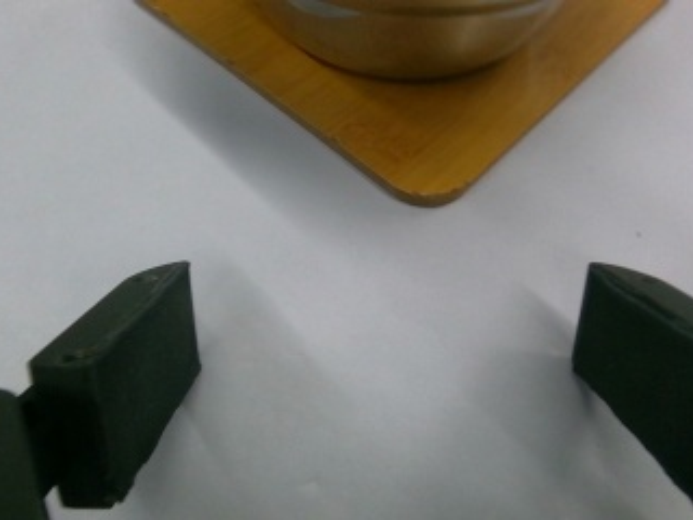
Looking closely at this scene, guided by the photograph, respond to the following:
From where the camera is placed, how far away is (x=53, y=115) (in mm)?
134

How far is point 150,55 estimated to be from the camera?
0.145 metres

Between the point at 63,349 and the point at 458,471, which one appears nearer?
the point at 63,349

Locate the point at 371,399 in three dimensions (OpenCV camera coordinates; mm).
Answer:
(5, 29, 97)

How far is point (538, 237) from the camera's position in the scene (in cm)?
11.6

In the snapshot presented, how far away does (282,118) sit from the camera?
0.438 ft

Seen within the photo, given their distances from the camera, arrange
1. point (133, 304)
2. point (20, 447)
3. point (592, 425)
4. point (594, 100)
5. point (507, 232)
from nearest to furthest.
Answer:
1. point (20, 447)
2. point (133, 304)
3. point (592, 425)
4. point (507, 232)
5. point (594, 100)

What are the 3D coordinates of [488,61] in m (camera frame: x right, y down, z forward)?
(0.041, -0.057, 0.135)

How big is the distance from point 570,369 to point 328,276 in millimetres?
57

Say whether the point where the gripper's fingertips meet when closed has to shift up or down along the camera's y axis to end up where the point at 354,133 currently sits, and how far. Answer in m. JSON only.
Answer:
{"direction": "up", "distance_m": 0.041}

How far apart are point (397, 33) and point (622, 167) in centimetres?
7.0

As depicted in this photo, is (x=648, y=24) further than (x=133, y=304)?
Yes

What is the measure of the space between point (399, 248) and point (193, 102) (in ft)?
0.244

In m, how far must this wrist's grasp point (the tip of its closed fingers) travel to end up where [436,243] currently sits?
0.017

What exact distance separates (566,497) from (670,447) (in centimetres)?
2.9

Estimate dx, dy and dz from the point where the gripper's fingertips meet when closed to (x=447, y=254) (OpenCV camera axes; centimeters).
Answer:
(1.5, -0.8, 0.1)

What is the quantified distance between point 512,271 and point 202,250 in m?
0.074

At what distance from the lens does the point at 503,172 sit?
0.410 ft

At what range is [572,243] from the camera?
4.53 inches

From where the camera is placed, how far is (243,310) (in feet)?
0.348

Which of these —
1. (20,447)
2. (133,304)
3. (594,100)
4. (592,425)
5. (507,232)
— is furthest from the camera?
(594,100)

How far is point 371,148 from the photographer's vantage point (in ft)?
0.408

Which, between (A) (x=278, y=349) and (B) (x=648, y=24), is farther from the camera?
(B) (x=648, y=24)

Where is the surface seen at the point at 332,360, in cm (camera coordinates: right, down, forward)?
(-0.3, 2.2, 10.1)

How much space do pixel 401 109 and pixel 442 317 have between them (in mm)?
61

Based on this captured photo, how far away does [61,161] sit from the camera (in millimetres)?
126

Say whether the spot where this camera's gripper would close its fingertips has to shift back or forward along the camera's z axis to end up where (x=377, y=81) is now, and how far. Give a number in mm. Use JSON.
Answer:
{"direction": "forward", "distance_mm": 24}
